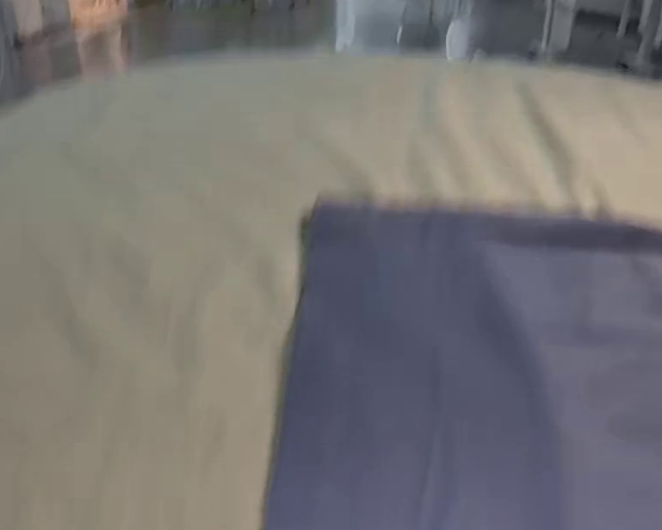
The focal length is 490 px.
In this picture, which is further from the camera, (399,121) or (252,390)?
(399,121)

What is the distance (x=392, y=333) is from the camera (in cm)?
32.3

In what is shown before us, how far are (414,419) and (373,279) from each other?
5.02 inches

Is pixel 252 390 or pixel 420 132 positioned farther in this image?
pixel 420 132

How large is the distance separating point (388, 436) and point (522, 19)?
5081 mm

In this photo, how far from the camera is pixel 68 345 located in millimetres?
343

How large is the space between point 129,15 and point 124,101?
6271 mm

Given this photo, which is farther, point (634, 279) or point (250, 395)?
point (634, 279)

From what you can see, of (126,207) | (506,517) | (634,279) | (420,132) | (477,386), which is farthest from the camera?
(420,132)

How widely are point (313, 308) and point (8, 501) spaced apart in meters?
0.245

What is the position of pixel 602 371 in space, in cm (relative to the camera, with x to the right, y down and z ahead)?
(17.7, 6.7, 28.1)

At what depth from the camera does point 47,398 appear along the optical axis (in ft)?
0.996

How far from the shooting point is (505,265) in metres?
0.371

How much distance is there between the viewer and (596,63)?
301.0cm

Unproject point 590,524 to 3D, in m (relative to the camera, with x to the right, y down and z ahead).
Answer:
(0.131, 0.132, 0.202)

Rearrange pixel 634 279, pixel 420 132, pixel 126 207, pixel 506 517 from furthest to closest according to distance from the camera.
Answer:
pixel 420 132, pixel 126 207, pixel 634 279, pixel 506 517

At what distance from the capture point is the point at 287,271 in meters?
0.387

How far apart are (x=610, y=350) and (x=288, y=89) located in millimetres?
652

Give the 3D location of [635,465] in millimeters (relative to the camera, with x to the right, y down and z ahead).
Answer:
(172, 111, 225)

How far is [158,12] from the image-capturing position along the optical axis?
18.375 ft

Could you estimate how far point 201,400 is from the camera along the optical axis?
0.293 metres

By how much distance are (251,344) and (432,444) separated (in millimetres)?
140

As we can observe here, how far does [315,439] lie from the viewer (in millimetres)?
264
